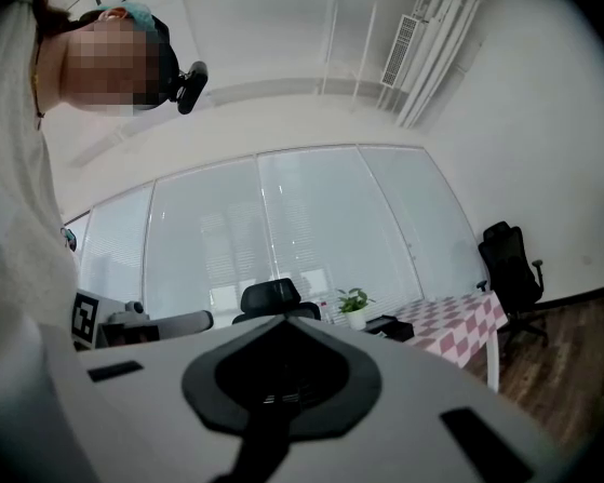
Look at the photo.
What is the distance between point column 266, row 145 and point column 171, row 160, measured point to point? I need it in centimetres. Approximately 104.9 cm.
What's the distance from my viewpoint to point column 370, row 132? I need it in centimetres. Approximately 168.1 cm.
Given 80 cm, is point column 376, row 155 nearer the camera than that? No.
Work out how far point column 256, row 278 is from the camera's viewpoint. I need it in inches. Approximately 42.7 in.
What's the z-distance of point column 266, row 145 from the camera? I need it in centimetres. Approximately 146.1 cm.
